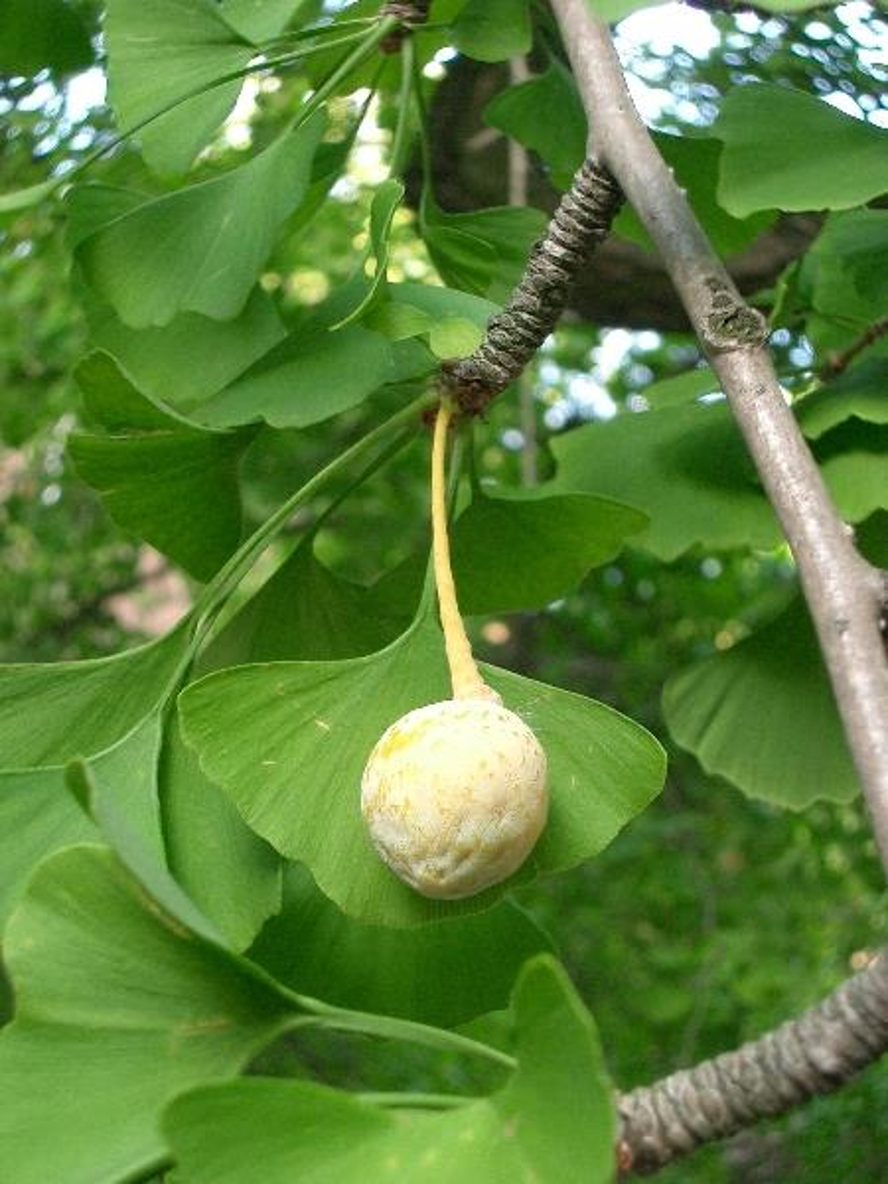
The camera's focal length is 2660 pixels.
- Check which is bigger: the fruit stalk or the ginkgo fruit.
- Probably the ginkgo fruit.
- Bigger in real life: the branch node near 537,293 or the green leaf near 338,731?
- The green leaf is bigger in reality.
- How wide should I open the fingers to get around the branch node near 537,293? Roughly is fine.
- 8 millimeters or so.
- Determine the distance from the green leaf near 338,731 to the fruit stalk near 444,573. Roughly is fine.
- Close to 27 millimeters.
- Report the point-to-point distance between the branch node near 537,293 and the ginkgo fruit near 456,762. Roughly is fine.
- Best guess: 94 millimeters.
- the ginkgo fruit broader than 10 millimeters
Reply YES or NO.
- YES
